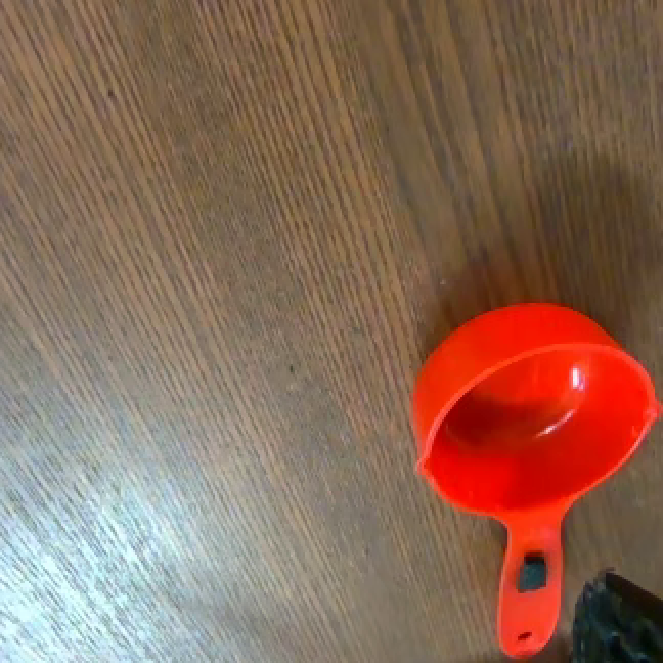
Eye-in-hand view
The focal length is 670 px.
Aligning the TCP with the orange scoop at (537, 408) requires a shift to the right.
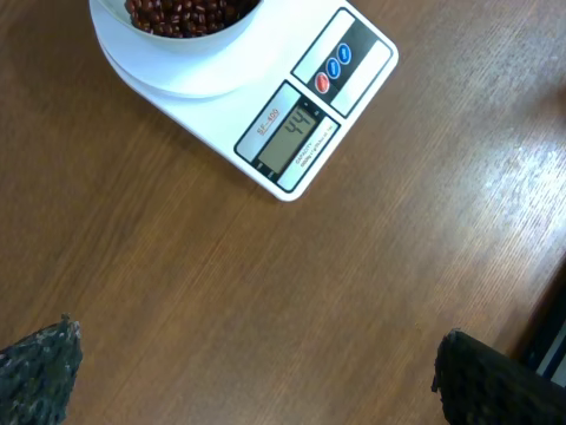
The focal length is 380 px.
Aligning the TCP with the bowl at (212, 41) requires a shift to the left.
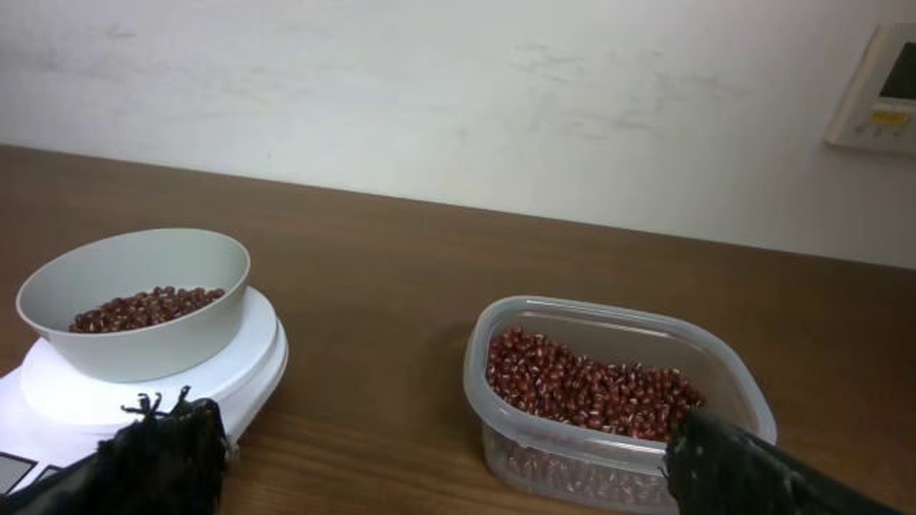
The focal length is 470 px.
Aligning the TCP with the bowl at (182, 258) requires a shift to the left.
